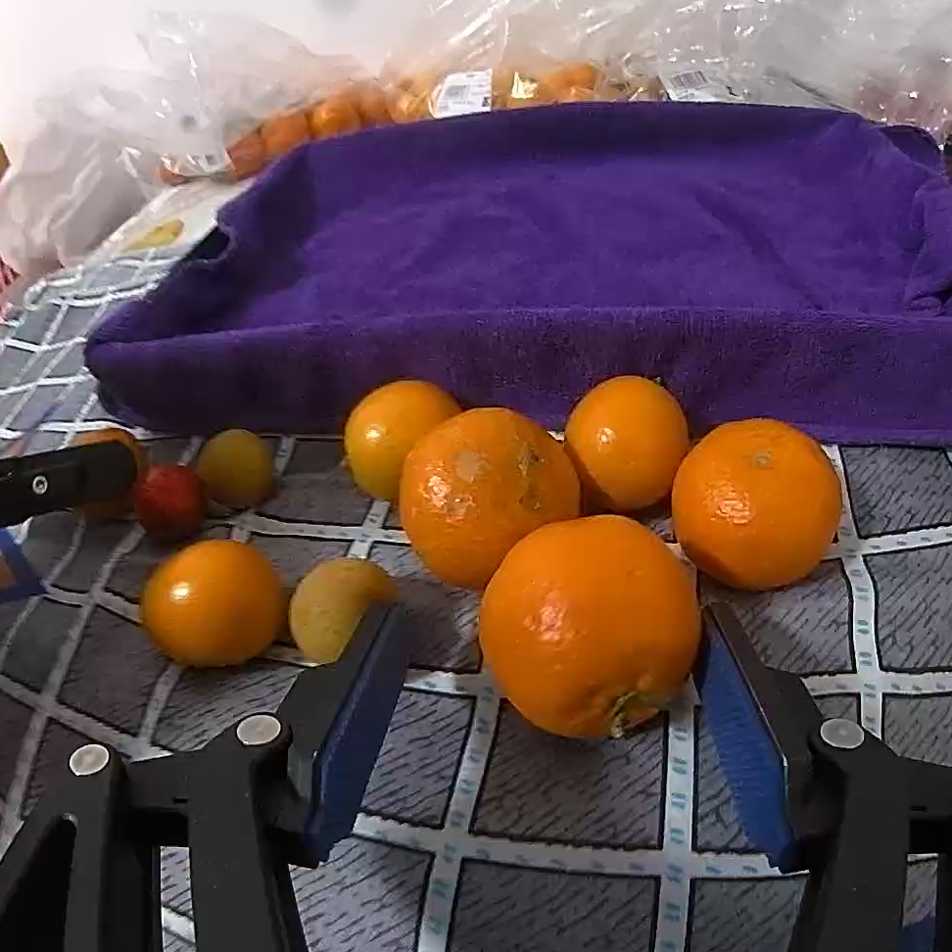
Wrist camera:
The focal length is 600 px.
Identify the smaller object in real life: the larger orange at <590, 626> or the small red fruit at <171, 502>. The small red fruit.
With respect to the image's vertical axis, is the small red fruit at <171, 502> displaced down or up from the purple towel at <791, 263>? Down.
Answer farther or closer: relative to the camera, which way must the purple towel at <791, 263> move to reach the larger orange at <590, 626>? Closer.
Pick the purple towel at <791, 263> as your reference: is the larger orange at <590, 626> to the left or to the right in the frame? Left.
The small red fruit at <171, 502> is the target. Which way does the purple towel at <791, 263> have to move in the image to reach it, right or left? Left.
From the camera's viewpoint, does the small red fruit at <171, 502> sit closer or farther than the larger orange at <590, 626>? Farther.
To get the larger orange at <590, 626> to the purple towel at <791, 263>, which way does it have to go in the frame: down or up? Up.
